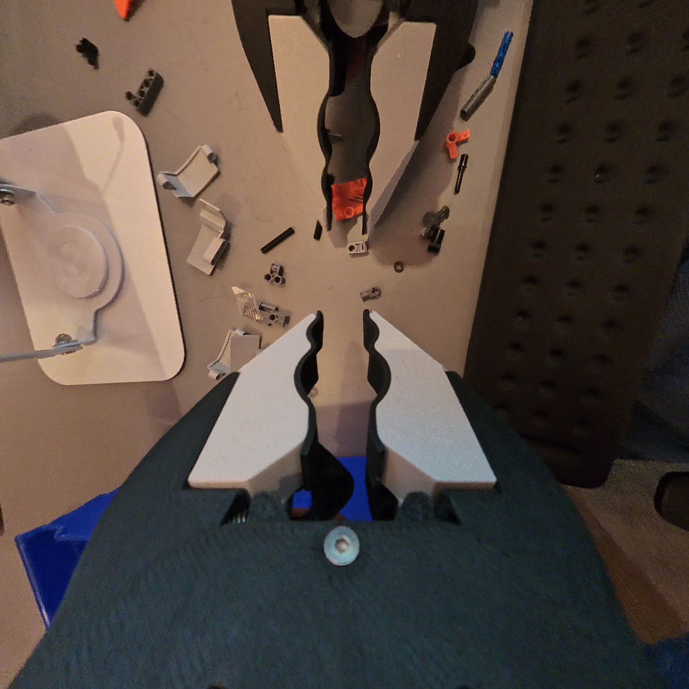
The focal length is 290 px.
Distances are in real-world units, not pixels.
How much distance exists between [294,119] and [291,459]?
157 mm

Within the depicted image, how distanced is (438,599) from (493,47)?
0.281m

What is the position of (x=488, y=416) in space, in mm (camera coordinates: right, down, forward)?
(39, 20, 78)

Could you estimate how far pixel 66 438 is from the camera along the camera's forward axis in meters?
0.308

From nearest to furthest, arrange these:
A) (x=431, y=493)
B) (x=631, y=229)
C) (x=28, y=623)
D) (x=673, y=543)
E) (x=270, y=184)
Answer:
(x=431, y=493) → (x=631, y=229) → (x=270, y=184) → (x=28, y=623) → (x=673, y=543)

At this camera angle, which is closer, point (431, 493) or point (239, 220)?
point (431, 493)

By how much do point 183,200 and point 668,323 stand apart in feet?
1.183

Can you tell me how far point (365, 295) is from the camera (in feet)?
0.734

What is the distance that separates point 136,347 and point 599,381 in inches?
14.52

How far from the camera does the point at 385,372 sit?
0.096 meters

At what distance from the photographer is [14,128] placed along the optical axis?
10.05 inches

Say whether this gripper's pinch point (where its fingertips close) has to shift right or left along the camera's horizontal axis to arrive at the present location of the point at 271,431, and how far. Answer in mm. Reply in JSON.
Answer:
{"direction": "left", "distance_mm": 19}

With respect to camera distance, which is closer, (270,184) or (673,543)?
(270,184)

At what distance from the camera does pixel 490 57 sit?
187 millimetres

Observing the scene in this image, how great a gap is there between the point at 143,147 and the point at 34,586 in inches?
13.17

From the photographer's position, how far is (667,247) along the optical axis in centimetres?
16.9

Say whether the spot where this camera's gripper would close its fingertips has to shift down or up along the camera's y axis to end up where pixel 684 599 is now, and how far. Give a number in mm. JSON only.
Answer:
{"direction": "down", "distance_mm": 858}

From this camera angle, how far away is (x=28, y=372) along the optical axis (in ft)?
0.989

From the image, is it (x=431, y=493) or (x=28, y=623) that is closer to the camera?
(x=431, y=493)

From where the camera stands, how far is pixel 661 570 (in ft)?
3.130

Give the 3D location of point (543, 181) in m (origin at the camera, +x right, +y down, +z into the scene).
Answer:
(0.122, -0.100, 0.177)

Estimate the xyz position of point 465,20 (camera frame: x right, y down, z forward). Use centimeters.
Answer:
(4.7, -12.6, 11.2)

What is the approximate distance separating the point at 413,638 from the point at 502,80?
0.275 m

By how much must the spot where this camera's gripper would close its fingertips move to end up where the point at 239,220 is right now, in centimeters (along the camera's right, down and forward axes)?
(-8.6, -8.6, 8.3)

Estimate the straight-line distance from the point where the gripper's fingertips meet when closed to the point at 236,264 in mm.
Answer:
138

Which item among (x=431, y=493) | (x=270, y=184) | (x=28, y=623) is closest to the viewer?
(x=431, y=493)

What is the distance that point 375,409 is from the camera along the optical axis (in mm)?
81
